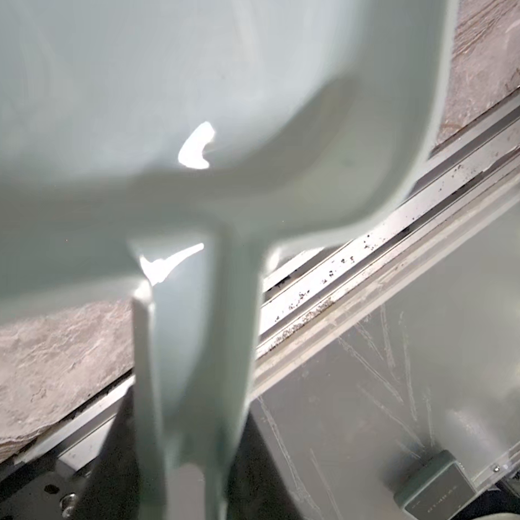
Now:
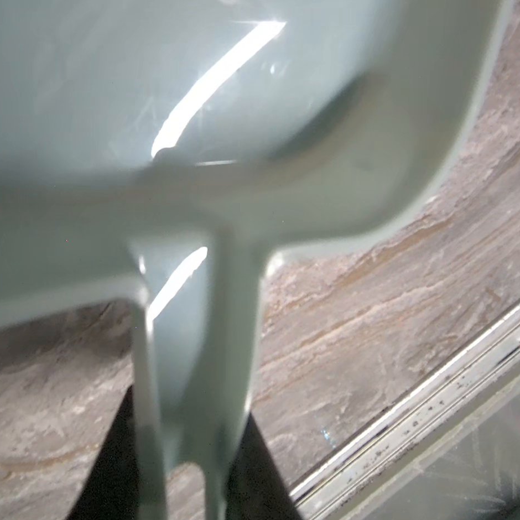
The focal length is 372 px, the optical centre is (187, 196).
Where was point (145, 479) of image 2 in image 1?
on the gripper
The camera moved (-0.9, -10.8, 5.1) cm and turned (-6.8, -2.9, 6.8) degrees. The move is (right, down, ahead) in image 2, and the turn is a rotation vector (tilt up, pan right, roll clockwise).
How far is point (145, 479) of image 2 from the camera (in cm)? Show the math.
Same point in image 1: it moves with the camera, so can't triangulate
Depth by eye ≈ 6.2 cm
